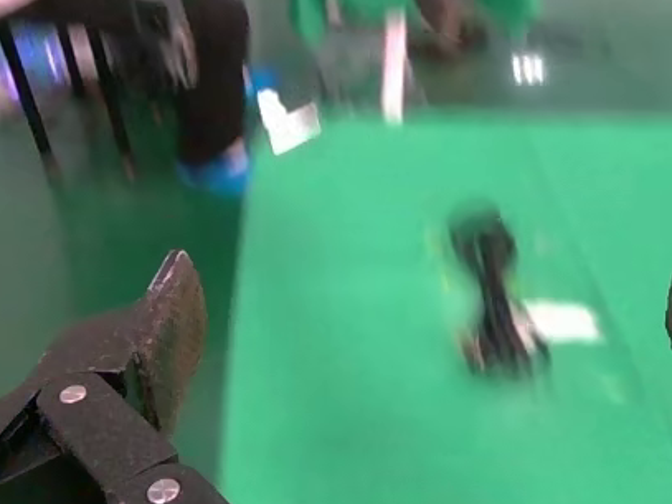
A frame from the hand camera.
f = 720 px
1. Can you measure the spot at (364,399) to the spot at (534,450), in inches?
5.3 inches
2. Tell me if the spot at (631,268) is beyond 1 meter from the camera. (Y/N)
N
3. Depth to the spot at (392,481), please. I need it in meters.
0.514 meters
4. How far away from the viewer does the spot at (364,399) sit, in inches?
22.4 inches
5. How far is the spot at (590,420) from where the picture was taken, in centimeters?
54.0 centimeters
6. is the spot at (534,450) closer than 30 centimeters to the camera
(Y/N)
N
